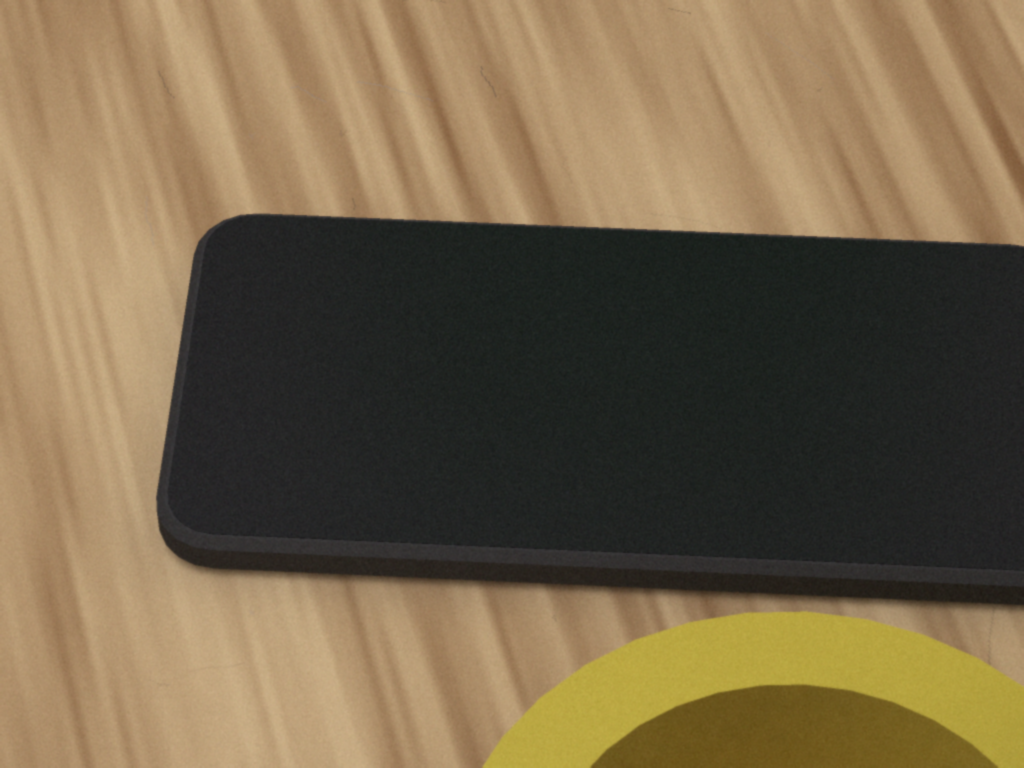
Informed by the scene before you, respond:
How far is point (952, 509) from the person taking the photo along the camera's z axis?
1.815ft

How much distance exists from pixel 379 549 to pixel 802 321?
8.4 cm

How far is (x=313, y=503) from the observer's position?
55.4 cm

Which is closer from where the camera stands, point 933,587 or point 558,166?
point 933,587

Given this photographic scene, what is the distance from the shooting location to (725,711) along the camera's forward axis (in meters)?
0.516

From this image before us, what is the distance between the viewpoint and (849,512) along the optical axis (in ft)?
1.814

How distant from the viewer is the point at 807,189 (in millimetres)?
609

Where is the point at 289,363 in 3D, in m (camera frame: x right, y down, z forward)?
(-0.037, -0.003, 0.573)

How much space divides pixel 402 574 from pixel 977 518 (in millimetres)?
93

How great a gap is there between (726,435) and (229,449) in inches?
3.20

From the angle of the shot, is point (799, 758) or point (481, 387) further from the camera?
point (481, 387)

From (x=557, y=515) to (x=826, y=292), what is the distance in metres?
0.066

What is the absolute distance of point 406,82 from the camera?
0.626 m

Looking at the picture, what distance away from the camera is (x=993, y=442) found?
0.562 m

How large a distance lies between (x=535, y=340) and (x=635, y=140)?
57 mm

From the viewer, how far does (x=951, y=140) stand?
61.6 cm

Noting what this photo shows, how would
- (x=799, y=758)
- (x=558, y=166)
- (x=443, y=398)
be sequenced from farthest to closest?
(x=558, y=166) > (x=443, y=398) > (x=799, y=758)

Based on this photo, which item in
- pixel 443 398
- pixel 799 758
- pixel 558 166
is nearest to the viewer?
pixel 799 758

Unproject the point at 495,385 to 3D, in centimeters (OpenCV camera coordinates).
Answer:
(-0.3, 0.0, 57.0)

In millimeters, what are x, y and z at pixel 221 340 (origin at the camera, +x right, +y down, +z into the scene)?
(-49, -7, 576)

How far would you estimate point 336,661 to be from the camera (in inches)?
21.44

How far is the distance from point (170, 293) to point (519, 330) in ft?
0.206
